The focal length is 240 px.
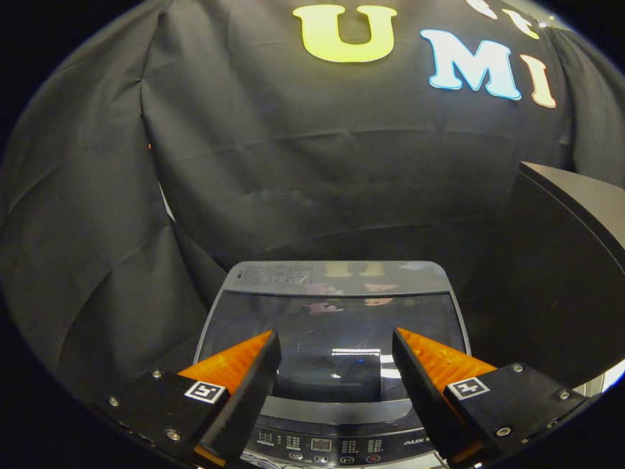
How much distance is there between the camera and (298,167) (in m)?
0.689

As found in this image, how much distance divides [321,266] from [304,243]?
1.460 ft

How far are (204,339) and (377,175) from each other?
0.678 metres

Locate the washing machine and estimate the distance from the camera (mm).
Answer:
(333, 371), 239 mm

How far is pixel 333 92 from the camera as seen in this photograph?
1.874 ft

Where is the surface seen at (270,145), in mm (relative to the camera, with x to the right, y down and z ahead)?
(-127, -294, 637)

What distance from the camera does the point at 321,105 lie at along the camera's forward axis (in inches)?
23.33

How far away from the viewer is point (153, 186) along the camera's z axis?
0.546 m

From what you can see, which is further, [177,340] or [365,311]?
[177,340]

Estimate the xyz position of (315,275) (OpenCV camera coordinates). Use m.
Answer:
(0.004, 0.074, 0.364)

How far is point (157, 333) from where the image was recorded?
548 mm

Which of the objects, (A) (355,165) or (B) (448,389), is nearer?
(B) (448,389)

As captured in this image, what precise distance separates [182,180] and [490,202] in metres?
1.058

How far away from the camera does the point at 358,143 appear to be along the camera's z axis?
2.153 ft

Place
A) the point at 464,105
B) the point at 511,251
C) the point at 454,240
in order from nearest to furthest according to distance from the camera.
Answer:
the point at 511,251
the point at 464,105
the point at 454,240

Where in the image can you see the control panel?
(326, 445)

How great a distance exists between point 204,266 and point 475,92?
1140mm

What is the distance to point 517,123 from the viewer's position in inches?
20.13

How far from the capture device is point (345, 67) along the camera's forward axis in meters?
0.523

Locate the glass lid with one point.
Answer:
[333,328]
